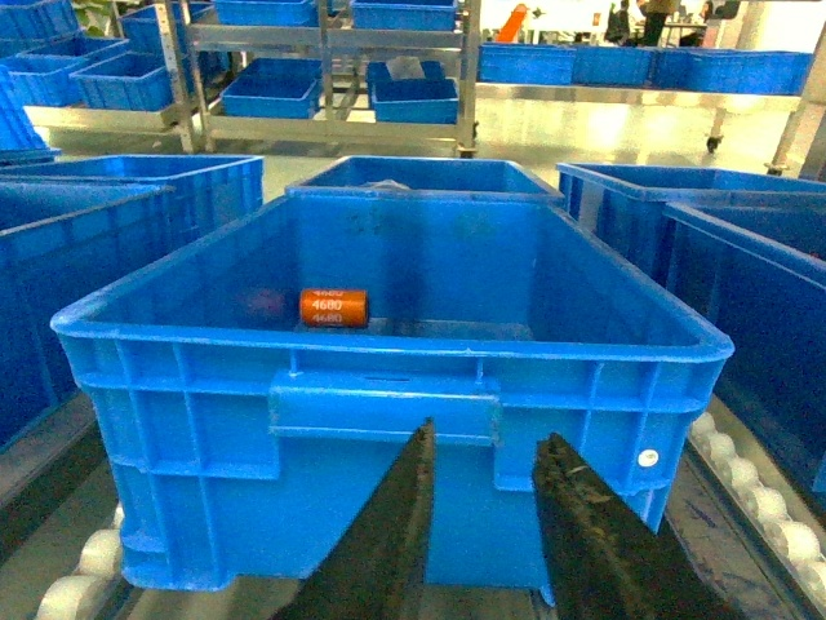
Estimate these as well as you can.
> The length of the orange cap at [325, 309] is what?
0.076 m
> Let's figure out how wide the orange cap at [325, 309] is.
0.041 m
